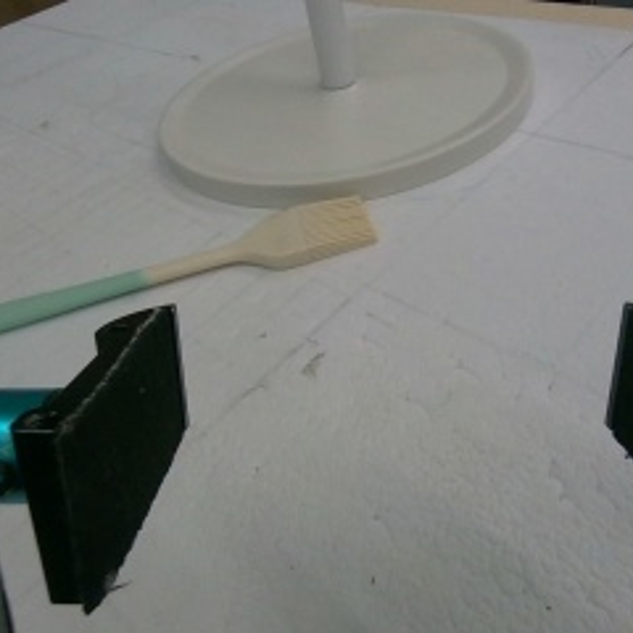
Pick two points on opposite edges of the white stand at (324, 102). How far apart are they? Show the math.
Actual span ~ 20.2 cm
Edge pixels: (172, 102), (528, 102)
Span in pixels = 528 - 172 = 356 px
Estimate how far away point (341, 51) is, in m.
0.30
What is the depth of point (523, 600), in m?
0.13
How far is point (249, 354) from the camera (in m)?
0.20
